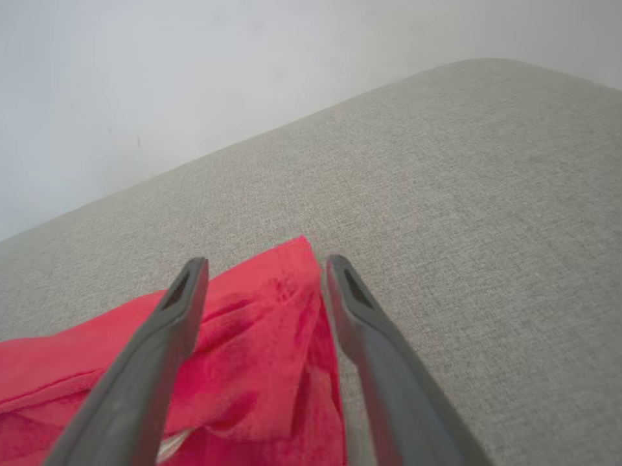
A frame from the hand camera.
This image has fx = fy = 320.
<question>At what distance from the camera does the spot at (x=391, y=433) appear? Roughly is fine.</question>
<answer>0.06 metres</answer>
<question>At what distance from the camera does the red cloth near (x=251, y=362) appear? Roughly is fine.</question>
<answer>0.14 metres</answer>
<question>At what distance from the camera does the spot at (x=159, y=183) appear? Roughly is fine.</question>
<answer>0.35 metres</answer>
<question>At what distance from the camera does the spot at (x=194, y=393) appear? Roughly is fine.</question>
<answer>0.13 metres</answer>
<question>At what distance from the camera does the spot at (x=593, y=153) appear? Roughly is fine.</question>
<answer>0.20 metres</answer>
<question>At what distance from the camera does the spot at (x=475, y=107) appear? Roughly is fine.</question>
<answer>0.28 metres</answer>
